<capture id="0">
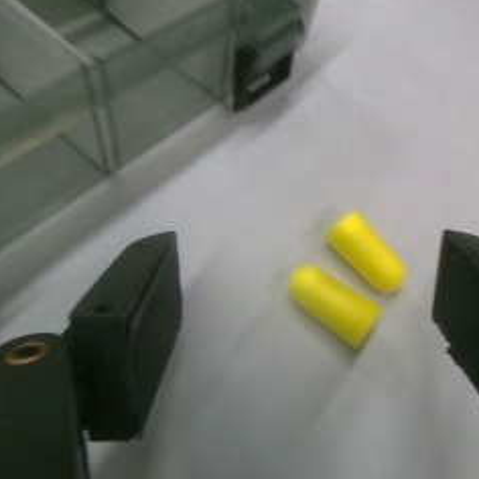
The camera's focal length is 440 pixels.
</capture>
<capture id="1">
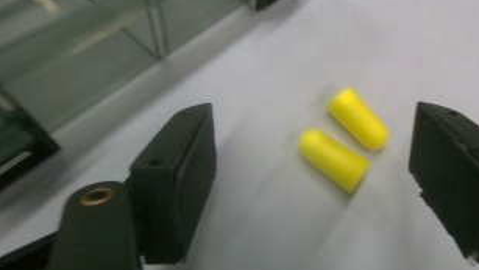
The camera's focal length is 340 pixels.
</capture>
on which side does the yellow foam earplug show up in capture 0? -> right
